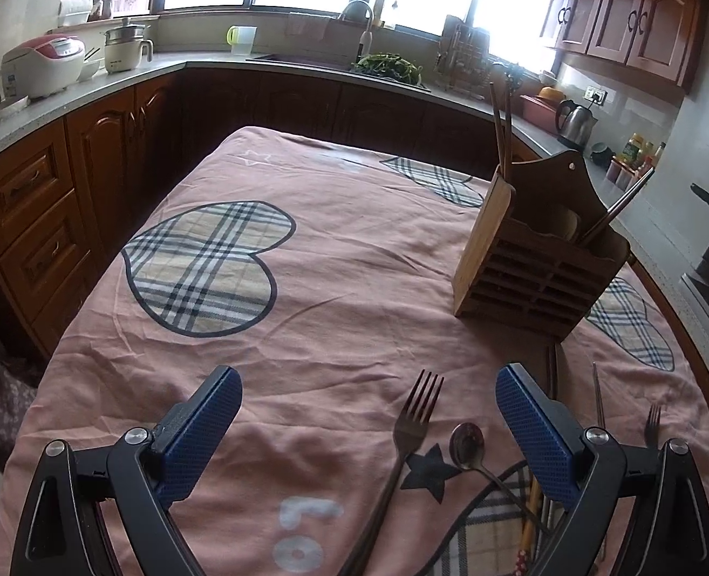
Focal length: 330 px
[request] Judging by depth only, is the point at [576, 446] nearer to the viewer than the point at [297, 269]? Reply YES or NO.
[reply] YES
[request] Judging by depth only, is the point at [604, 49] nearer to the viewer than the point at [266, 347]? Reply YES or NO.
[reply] NO
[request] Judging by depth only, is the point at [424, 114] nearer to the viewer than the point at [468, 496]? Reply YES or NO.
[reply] NO
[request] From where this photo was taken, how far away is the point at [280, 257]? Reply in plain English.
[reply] The point at [280, 257] appears at a camera distance of 32.2 cm.
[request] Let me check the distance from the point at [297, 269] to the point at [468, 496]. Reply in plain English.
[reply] The straight-line distance between the point at [297, 269] and the point at [468, 496] is 24.5 cm.
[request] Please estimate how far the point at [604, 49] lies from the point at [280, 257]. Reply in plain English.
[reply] Between the point at [604, 49] and the point at [280, 257], the distance is 150.2 cm.
